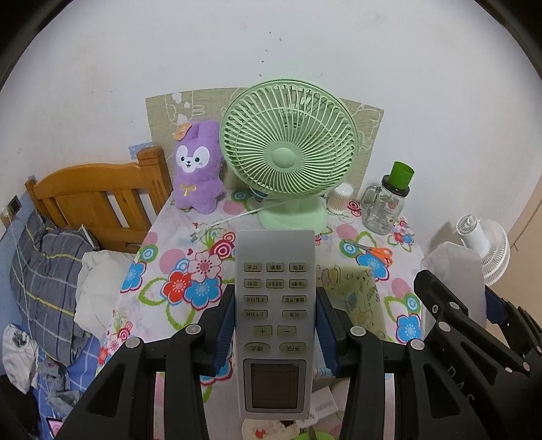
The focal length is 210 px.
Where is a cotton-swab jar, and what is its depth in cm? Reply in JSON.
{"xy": [340, 198], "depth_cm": 49.5}
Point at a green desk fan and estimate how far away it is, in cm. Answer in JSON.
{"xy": [288, 146], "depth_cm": 26.6}
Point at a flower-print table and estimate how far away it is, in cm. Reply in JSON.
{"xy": [176, 257], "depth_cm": 40.7}
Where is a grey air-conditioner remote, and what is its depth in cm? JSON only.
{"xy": [274, 305], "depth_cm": 10.5}
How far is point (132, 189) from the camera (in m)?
0.544
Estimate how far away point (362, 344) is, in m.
0.067
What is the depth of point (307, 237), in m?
0.113
